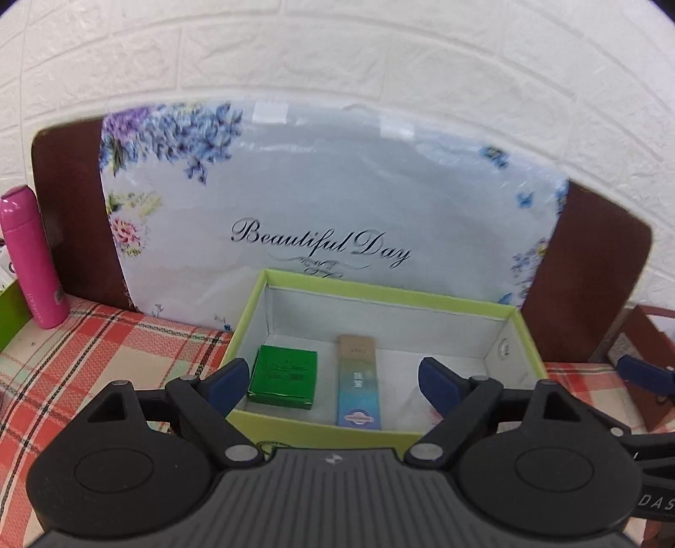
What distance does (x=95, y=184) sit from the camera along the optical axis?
0.265 metres

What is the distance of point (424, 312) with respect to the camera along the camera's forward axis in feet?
1.053

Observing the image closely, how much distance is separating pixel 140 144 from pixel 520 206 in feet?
1.236

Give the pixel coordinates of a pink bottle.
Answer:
[34, 261]

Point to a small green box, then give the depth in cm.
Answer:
(285, 375), 29.5 cm

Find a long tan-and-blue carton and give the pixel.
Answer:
[359,380]

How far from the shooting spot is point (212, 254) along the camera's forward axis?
0.309 metres

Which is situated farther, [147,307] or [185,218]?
[147,307]

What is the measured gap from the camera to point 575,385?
32.3 centimetres

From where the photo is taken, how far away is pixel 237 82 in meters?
0.234

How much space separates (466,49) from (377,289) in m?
0.253

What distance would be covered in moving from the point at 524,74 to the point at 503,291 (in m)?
0.234

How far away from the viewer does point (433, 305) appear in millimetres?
315

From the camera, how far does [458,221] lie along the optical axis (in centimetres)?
27.5

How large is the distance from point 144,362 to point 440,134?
379mm

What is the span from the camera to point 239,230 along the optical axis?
292mm

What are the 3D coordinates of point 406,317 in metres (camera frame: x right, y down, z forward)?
(0.078, 0.034, 0.326)

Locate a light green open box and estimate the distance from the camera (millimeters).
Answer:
[295,430], 190 millimeters

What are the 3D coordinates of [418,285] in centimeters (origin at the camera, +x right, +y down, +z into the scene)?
(8.8, 0.1, 31.6)

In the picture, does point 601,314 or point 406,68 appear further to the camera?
point 601,314
